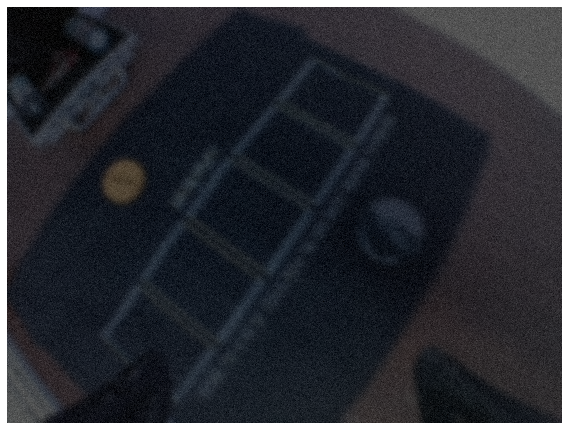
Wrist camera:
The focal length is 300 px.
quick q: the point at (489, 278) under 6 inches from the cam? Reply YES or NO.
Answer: NO
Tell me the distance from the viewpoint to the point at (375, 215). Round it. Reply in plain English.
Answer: About 10 inches from the camera.
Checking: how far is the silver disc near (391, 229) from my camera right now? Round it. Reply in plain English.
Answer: Roughly 10 inches from the viewpoint.
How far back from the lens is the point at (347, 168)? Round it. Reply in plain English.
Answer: That's 11 inches.
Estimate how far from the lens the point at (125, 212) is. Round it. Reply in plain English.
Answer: Approximately 11 inches.
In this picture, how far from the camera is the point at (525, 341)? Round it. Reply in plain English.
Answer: It's about 9 inches away.
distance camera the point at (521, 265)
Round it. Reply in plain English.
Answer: About 10 inches from the camera.
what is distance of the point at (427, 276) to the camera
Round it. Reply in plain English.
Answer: Estimated at 10 inches.
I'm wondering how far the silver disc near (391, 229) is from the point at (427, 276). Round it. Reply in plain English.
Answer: I get 2 inches.
